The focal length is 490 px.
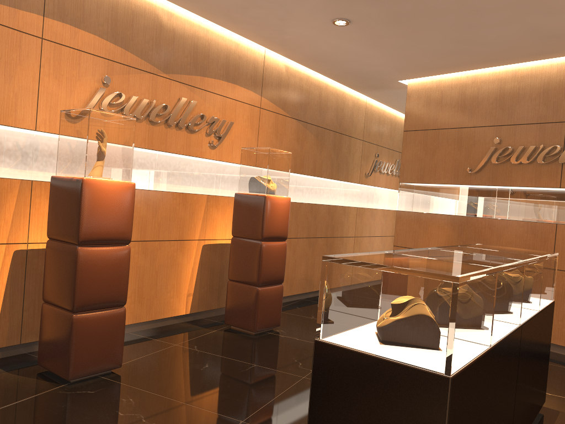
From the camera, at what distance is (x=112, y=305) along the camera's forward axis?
374 centimetres

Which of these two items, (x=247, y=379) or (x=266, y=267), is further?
(x=266, y=267)

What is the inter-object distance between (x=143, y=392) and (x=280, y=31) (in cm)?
392

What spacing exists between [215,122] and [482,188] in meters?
3.42

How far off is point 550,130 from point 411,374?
4.79m

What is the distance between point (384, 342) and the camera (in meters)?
1.98

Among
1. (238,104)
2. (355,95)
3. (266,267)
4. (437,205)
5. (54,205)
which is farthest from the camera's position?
(355,95)

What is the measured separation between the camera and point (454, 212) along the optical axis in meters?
6.45

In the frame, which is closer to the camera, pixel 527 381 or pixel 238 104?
pixel 527 381

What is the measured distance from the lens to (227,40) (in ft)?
18.4

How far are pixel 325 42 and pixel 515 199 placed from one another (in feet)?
9.61

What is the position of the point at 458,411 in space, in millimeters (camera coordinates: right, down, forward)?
(685, 777, 1907)

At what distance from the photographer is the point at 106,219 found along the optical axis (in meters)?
3.63

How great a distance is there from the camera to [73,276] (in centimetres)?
350

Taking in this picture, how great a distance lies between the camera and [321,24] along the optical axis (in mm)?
5073

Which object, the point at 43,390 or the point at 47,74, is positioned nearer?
the point at 43,390

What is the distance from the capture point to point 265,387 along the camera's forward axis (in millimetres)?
3781

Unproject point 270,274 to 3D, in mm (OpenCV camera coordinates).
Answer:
(-128, 676, 5283)

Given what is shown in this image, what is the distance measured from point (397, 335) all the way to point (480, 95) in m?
5.17

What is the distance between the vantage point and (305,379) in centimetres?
403

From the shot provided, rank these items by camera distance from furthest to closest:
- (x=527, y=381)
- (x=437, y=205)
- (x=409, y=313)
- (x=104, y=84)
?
(x=437, y=205) > (x=104, y=84) > (x=527, y=381) > (x=409, y=313)

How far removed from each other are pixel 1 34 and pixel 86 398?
275 cm

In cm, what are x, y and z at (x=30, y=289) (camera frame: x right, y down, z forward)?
(-208, 64, 404)
